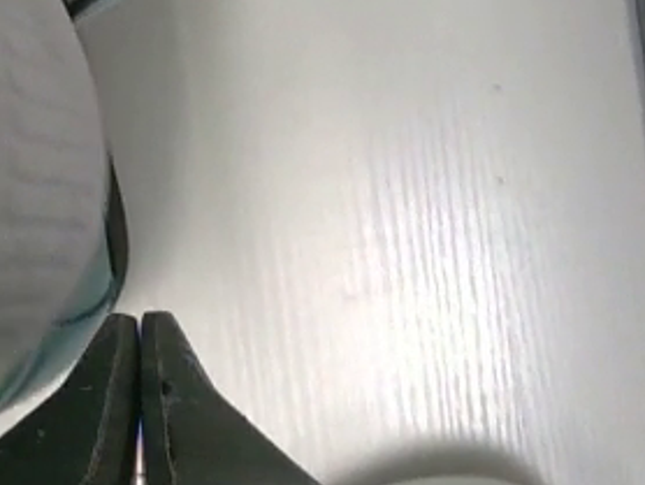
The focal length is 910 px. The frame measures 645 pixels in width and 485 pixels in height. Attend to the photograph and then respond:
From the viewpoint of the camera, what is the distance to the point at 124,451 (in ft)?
0.293

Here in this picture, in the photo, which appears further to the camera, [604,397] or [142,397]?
[604,397]

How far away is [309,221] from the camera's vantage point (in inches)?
12.62

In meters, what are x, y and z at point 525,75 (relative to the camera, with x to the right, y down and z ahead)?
(0.066, -0.056, 0.317)

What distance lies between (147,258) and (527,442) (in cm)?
14.6

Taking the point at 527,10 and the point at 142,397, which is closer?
the point at 142,397

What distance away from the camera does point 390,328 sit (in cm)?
32.6

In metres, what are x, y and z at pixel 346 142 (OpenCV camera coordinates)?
(0.007, -0.034, 0.318)

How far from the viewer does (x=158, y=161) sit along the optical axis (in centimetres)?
31.6

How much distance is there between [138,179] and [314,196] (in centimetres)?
6.2

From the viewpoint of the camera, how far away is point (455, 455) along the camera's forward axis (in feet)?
1.085

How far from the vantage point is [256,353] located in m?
0.325

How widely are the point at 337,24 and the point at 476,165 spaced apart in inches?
2.65

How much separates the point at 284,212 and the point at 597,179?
0.105 m

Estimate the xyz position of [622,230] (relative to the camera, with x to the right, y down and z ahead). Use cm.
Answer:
(9.8, -0.4, 32.5)

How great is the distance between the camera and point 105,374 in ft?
0.360

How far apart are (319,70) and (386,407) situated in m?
0.119

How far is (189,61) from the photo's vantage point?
12.29 inches

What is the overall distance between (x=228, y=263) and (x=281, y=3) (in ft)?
0.301

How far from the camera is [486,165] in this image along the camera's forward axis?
1.051 feet
